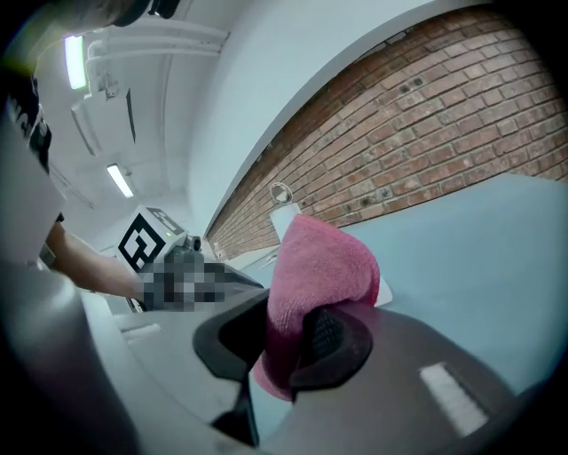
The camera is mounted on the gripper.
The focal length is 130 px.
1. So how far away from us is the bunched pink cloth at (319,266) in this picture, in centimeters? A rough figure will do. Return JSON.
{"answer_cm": 9}
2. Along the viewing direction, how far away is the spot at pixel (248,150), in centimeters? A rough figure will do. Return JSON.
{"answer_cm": 81}
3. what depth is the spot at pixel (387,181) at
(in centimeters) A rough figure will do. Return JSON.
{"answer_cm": 46}
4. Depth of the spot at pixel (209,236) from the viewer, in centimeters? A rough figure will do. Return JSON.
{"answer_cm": 321}
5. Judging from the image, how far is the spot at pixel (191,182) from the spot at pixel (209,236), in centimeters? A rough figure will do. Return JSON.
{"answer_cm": 146}
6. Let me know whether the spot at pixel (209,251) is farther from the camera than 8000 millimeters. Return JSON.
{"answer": false}
